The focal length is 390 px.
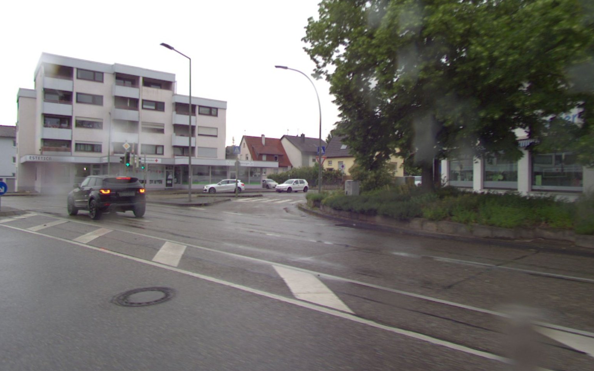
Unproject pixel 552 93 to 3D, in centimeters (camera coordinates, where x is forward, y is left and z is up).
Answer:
(1031, -663, 234)

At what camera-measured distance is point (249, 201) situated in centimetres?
2687

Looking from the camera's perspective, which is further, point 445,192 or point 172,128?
point 172,128

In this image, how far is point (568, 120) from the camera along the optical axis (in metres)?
9.84

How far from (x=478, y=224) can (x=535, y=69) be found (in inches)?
160

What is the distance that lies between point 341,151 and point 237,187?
2288 centimetres

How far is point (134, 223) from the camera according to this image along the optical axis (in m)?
13.0

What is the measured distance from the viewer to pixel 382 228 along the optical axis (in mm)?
12647

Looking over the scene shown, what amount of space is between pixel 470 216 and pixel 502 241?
1.26 m

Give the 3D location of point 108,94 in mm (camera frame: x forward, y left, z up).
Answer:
(45542, 22920, 10749)

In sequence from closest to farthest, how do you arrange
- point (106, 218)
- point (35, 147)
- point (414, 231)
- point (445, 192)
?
point (414, 231)
point (106, 218)
point (445, 192)
point (35, 147)

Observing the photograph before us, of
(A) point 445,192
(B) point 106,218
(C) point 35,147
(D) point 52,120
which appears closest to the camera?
(B) point 106,218

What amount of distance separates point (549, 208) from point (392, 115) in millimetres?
6347

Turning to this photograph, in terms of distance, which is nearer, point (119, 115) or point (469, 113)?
point (469, 113)

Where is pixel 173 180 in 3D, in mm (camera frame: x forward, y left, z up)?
(46537, 15136, 564)

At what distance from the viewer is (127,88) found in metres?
45.8

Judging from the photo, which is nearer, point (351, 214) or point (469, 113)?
point (469, 113)

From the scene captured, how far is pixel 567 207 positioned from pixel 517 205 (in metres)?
1.26

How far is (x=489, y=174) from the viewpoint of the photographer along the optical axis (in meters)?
24.8

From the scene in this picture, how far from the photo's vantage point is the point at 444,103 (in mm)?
12216

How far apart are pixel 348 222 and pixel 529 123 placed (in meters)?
6.34

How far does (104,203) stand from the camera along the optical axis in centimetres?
1336

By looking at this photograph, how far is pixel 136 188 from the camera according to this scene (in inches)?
545
